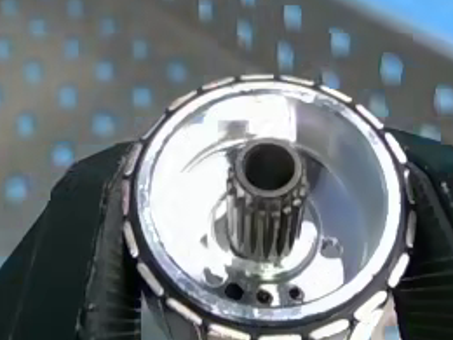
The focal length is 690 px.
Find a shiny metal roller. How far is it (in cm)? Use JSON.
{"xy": [263, 253], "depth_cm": 8.4}
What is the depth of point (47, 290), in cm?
6.9
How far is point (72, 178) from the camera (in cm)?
8.9
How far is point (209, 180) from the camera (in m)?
0.093
